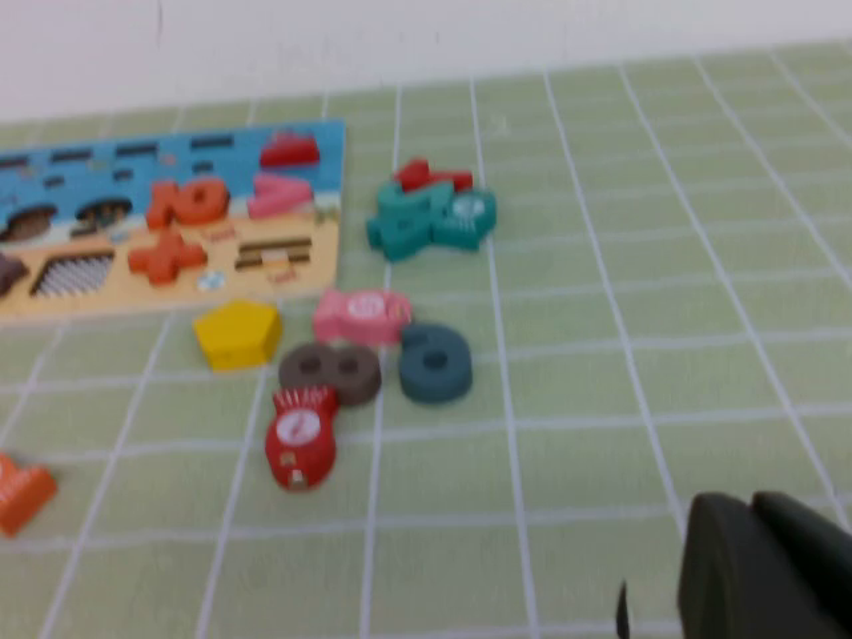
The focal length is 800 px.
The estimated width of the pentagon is 0.035 m.
